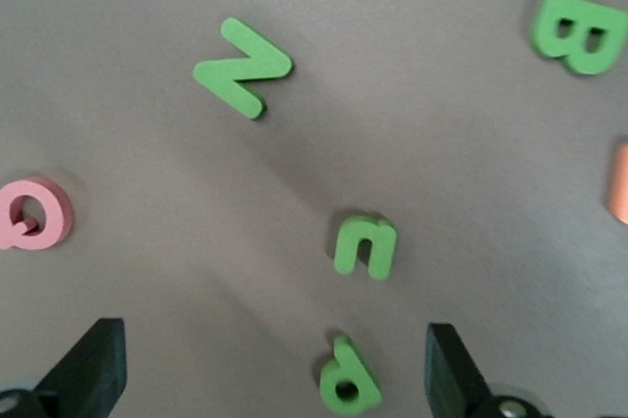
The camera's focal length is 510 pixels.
[INFO] the small green letter located at (582, 32) width (real): 33 mm
[INFO] measured depth of the small green letter located at (582, 32): 187 mm
